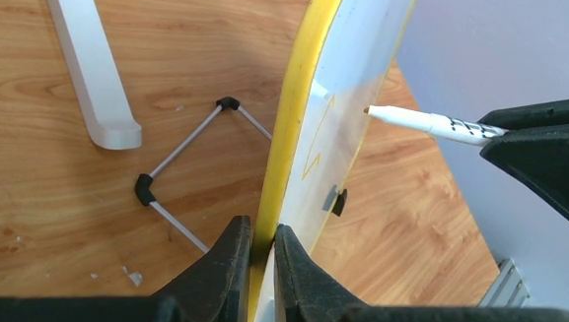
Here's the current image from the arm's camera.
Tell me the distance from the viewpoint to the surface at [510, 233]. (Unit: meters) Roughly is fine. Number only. 0.78
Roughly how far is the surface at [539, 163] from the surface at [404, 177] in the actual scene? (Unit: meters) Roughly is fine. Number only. 0.44
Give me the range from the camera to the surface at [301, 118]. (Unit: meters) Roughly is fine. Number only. 0.10
